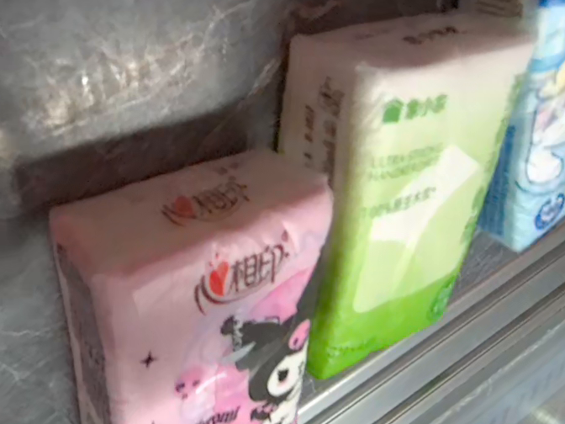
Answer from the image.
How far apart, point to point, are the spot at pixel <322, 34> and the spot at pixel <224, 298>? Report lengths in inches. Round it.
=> 2 in.
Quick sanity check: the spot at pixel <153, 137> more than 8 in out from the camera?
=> Nope.
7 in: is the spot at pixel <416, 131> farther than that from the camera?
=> Nope.
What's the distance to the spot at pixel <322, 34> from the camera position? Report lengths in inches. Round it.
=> 5 in.
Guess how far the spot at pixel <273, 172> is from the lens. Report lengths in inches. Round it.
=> 5 in.
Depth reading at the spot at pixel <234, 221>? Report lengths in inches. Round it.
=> 4 in.
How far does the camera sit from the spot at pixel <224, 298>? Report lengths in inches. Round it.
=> 4 in.
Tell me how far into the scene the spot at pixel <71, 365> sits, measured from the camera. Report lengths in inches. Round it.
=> 5 in.
